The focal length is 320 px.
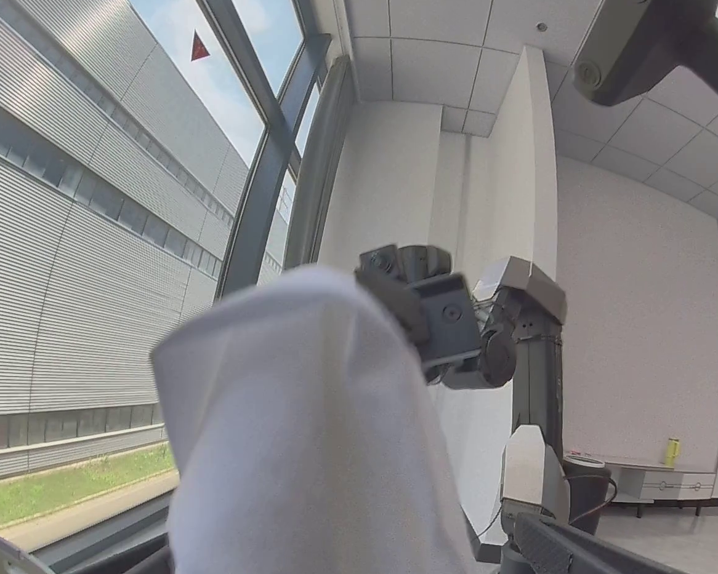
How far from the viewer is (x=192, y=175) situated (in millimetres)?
1255

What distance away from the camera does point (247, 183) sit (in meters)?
1.706

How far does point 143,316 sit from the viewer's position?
3.352 ft

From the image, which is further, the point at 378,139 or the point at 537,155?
the point at 378,139

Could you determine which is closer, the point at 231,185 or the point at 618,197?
the point at 231,185

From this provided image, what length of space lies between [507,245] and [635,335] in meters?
1.540

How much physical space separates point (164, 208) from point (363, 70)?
204.4 cm

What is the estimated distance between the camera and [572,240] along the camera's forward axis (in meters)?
2.400

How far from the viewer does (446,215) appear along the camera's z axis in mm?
2472

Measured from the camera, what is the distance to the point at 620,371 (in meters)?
2.040

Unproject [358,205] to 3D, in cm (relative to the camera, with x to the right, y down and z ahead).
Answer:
(-0.2, -57.7, 229.8)

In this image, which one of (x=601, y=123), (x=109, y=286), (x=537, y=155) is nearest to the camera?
(x=109, y=286)

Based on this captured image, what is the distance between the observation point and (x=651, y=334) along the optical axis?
2.087m

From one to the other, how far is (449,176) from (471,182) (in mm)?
180

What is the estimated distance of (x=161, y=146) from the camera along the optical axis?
1045 mm

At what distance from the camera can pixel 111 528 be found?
0.706 metres

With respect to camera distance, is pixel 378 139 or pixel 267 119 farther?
pixel 378 139

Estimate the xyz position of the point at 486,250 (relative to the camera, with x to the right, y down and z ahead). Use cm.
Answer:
(92.1, -28.7, 229.1)

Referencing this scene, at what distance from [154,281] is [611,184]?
3546 millimetres

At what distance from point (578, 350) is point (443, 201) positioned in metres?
1.557

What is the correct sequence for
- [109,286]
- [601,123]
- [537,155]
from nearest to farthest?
[109,286], [537,155], [601,123]

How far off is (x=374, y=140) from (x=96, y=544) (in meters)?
2.836

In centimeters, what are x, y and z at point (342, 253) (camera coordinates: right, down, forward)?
(-11.2, -22.5, 218.9)
